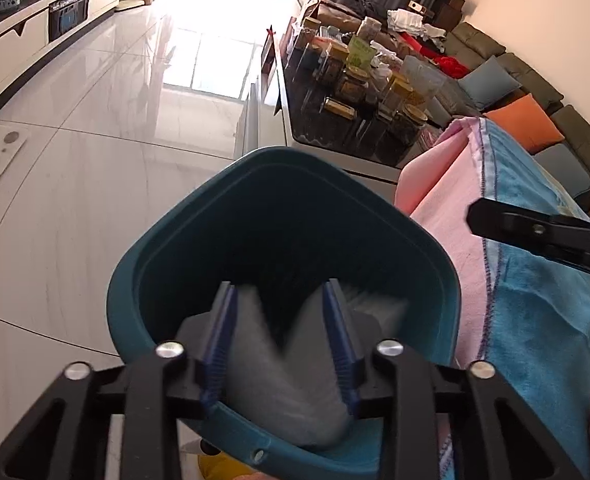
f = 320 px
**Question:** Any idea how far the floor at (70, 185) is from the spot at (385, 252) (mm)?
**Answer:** 1012

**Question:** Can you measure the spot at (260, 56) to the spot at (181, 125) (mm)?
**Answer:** 1029

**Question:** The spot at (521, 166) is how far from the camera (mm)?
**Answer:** 304

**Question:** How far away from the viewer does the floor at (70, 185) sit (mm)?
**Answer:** 835

